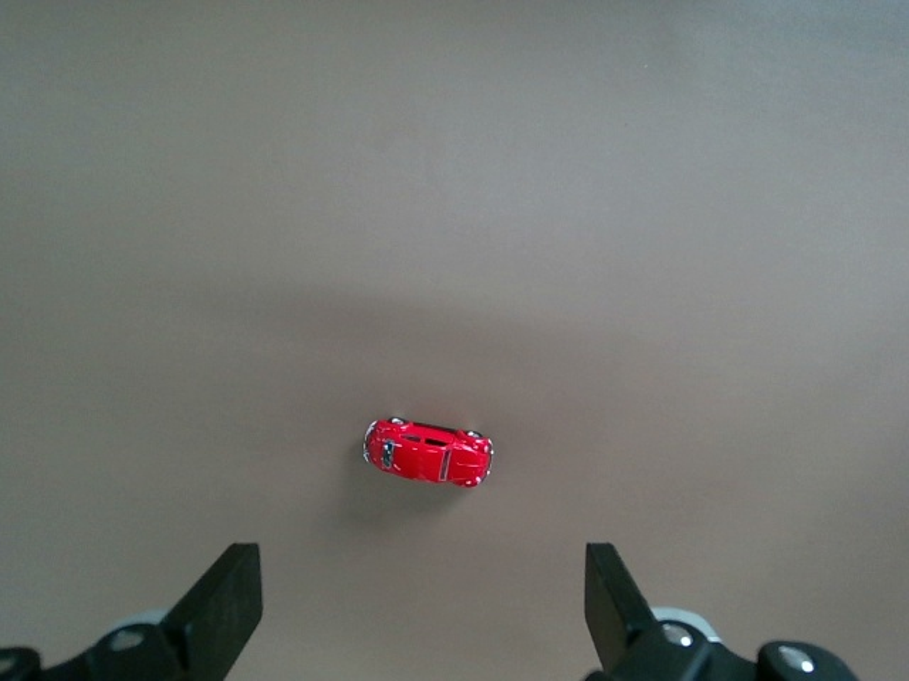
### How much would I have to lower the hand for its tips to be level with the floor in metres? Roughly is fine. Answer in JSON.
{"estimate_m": 0.32}

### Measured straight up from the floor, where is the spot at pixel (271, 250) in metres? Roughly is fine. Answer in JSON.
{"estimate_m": 0.00}

